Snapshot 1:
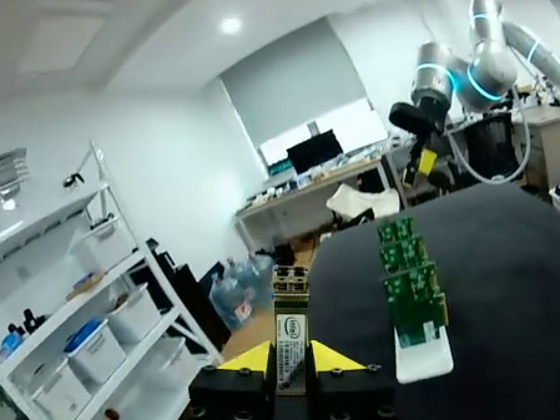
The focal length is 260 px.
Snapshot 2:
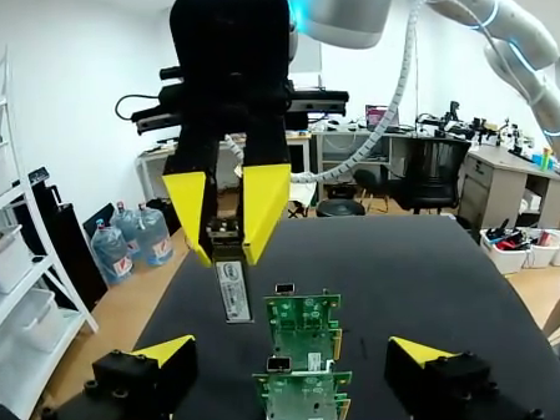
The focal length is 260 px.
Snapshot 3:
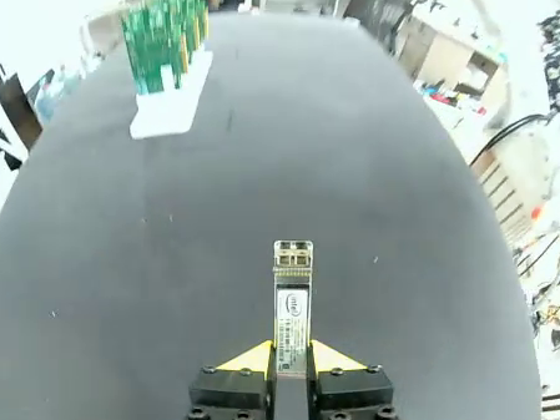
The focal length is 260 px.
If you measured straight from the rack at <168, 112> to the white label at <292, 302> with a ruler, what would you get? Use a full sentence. The 3D distance between the rack at <168, 112> and the white label at <292, 302> comes to 0.30 m.
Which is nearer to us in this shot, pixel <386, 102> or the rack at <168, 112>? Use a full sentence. Of pixel <386, 102> and the rack at <168, 112>, the lower depth value goes to the rack at <168, 112>.
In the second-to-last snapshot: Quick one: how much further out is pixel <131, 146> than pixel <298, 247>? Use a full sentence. Along the depth axis, pixel <131, 146> lies beyond pixel <298, 247> by 1.85 m.
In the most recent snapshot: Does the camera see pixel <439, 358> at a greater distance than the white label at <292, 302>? Yes.
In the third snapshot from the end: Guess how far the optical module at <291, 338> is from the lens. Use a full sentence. The optical module at <291, 338> appears at a camera distance of 0.10 m.
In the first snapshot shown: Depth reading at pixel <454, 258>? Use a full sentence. The camera is separated from pixel <454, 258> by 0.45 m.
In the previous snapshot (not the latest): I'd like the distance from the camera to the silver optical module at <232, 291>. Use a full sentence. The depth of the silver optical module at <232, 291> is 0.11 m.
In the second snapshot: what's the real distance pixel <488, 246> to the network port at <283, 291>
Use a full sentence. Going straight from pixel <488, 246> to the network port at <283, 291> covers 1.84 m.
